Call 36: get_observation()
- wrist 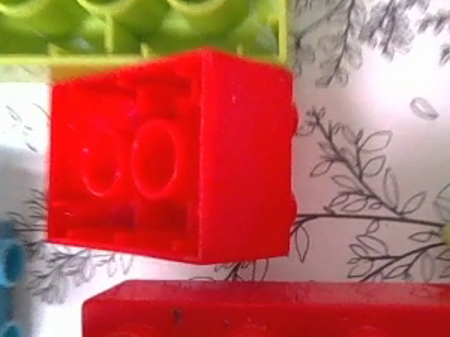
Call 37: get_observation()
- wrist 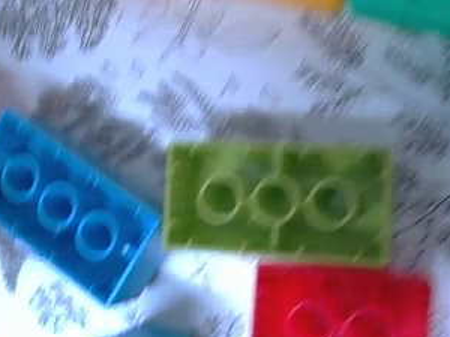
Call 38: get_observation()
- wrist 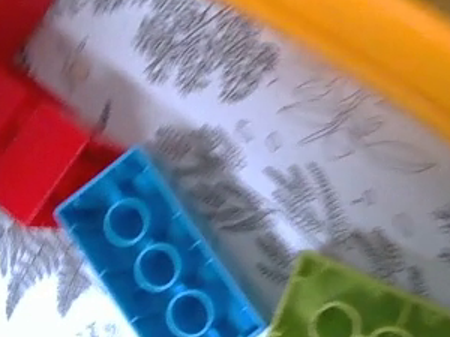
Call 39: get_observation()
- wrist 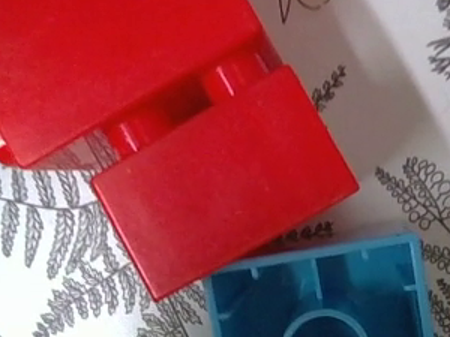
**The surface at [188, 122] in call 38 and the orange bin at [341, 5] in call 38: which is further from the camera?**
the surface at [188, 122] in call 38

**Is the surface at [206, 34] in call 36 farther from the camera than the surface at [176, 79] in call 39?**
yes

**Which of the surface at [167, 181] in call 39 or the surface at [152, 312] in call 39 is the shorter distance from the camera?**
the surface at [167, 181] in call 39

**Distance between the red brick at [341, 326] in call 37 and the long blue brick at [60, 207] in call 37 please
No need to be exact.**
4 inches

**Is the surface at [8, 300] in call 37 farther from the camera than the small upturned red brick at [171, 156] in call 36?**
yes

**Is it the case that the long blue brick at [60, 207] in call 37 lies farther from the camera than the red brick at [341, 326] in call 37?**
yes

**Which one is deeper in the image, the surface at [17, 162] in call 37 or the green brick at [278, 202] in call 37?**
the surface at [17, 162] in call 37

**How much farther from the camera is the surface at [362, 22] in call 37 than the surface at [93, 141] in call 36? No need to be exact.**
3 inches

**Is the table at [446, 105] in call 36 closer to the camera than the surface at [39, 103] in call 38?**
yes

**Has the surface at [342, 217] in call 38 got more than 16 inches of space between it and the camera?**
no

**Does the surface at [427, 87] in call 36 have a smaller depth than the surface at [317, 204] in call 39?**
no

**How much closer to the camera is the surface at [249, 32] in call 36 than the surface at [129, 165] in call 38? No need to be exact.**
2 inches

